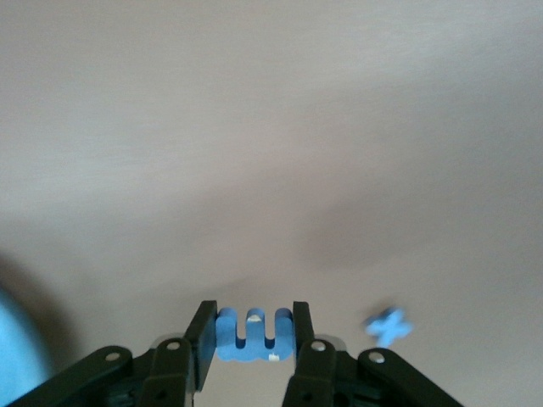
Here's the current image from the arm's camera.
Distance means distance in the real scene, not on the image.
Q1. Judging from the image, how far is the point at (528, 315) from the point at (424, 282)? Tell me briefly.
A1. Somewhere around 84 mm.

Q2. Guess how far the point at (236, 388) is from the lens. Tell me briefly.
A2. Looks like 260 mm.

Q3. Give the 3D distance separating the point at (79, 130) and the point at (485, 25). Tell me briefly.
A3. Roughly 265 mm in a straight line.

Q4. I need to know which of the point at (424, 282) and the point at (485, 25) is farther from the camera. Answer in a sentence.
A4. I'd go with the point at (424, 282).

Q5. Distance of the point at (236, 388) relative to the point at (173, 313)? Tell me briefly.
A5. Straight line: 81 mm.

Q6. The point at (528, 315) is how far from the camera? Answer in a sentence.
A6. It's roughly 243 mm from the lens.

